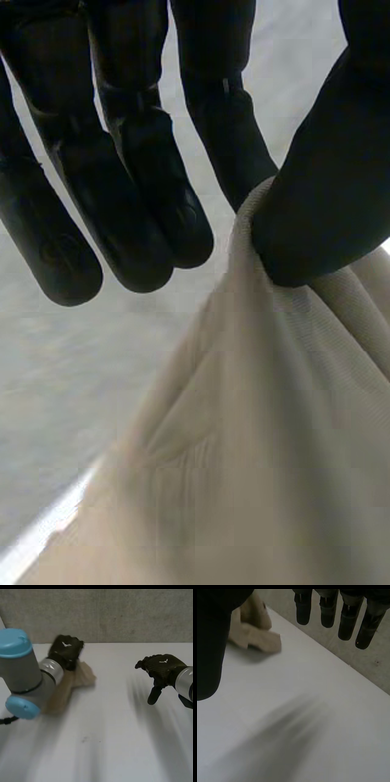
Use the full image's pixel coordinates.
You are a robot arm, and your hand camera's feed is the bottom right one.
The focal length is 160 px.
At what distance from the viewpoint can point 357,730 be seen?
373 mm

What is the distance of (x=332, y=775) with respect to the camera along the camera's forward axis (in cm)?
26.4

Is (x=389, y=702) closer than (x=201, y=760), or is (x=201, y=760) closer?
(x=201, y=760)

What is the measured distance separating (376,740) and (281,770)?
0.253 metres

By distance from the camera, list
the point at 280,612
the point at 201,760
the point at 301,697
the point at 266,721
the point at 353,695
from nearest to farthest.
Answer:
the point at 201,760 < the point at 266,721 < the point at 301,697 < the point at 353,695 < the point at 280,612

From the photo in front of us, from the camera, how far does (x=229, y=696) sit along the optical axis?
30.1 centimetres

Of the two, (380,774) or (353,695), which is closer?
(380,774)

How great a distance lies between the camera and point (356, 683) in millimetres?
569

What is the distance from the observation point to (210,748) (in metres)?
0.224

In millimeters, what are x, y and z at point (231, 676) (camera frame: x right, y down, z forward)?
(-133, -19, 341)

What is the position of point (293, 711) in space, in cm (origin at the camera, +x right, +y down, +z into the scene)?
(0.0, 5.5, 33.7)

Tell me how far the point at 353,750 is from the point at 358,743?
29 mm

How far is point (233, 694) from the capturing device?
1.008 feet

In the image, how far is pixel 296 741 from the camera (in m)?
0.286

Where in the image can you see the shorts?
[255, 633]

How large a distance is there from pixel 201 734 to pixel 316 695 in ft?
0.872

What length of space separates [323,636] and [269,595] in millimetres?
380

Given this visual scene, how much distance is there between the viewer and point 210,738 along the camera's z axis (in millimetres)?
234
